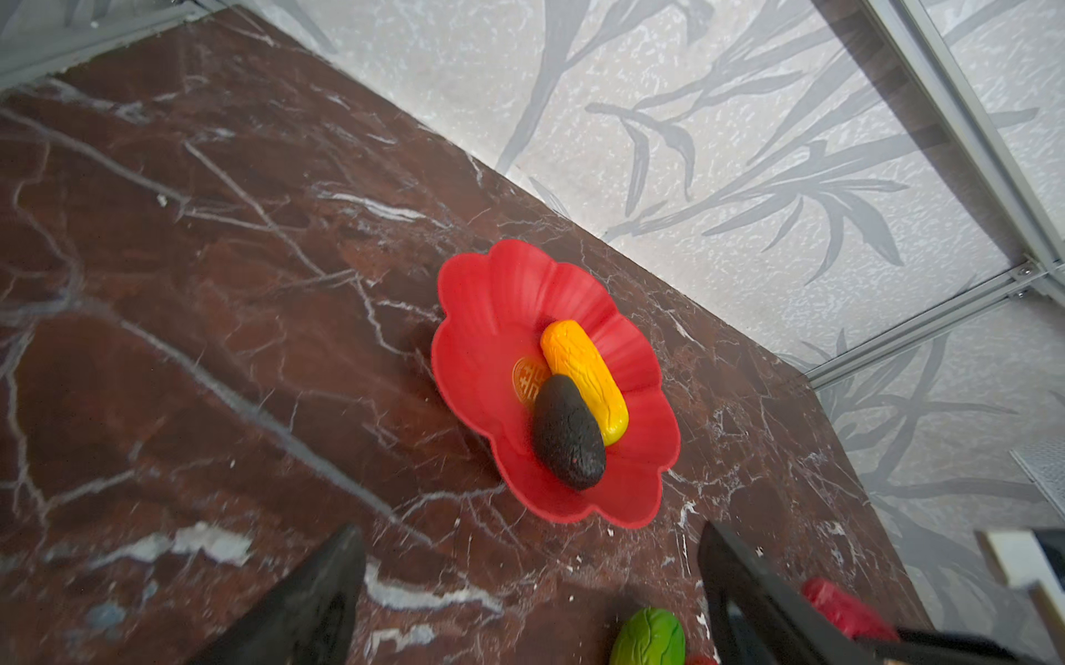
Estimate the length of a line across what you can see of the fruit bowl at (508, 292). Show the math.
True span ≈ 24.7 cm
Opposite edges: (460, 254), (654, 516)
Span in pixels = √((654 - 460)² + (516 - 254)²) = 326 px
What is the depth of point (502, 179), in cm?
52.9
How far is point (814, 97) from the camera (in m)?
0.487
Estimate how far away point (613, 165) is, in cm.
55.7
